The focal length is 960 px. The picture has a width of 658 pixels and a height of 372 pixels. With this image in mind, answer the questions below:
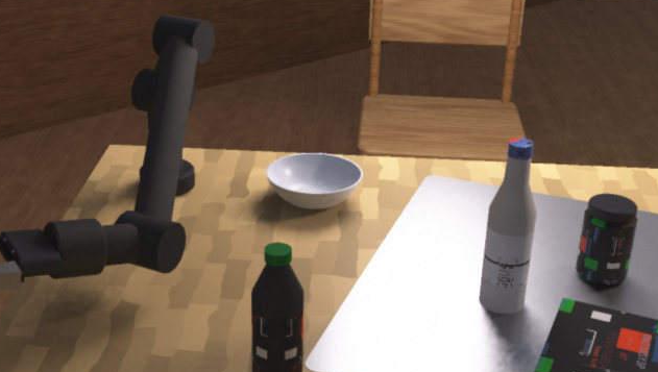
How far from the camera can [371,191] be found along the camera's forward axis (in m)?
1.588

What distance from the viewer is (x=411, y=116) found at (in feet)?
8.702

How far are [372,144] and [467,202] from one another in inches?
36.40

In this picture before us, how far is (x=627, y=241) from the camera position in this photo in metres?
1.306

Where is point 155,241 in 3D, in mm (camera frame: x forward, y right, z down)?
(1216, -221, 71)

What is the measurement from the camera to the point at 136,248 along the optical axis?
4.007ft

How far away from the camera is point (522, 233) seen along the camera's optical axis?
1.216 meters

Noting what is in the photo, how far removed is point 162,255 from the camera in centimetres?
122.6

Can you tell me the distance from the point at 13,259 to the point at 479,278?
0.625m

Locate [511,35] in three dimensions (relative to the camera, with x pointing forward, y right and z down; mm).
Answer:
(2677, 505, -416)

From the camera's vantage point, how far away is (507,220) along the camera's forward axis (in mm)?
1209

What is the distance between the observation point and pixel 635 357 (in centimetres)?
108.5

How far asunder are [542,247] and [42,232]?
2.356 ft

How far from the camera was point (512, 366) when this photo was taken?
1162mm

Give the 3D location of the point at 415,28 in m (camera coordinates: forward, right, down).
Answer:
(2.698, 0.242, -0.441)

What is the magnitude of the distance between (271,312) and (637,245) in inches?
26.11
